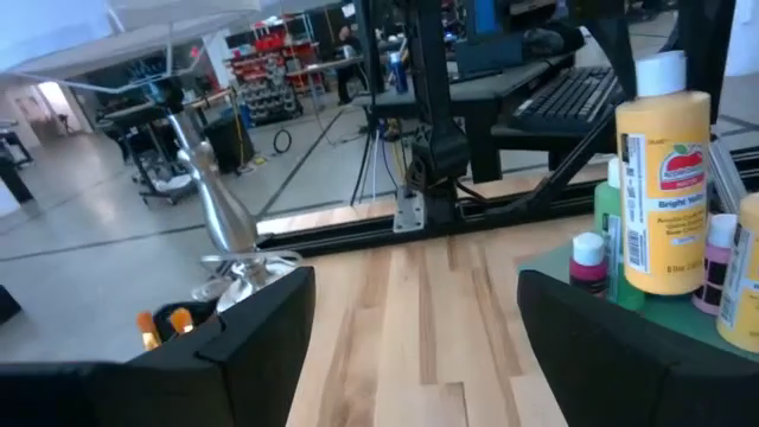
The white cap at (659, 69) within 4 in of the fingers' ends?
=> No
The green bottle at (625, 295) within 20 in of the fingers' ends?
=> Yes
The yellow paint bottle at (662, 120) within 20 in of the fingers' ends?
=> Yes
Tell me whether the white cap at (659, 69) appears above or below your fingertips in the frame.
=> Above
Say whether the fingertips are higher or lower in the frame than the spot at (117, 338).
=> Higher
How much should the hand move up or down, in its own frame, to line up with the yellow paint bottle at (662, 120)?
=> Up 1.3 in
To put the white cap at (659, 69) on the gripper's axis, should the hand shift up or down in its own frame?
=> Up
